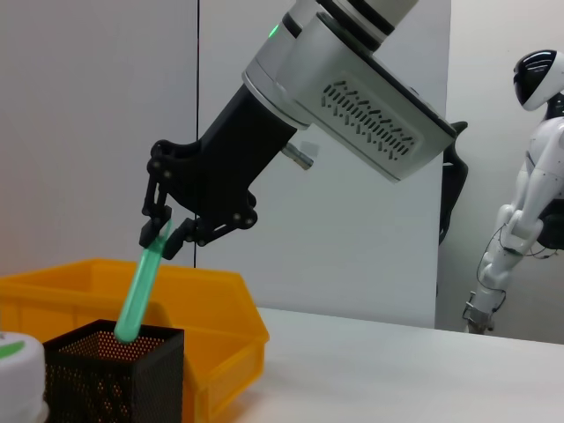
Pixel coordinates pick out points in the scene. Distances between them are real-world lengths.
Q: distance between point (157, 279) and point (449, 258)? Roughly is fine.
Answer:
7 ft.
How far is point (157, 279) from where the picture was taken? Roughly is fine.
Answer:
2 ft.
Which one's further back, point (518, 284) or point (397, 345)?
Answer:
Point (518, 284).
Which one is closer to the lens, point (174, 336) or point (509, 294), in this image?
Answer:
Point (174, 336).
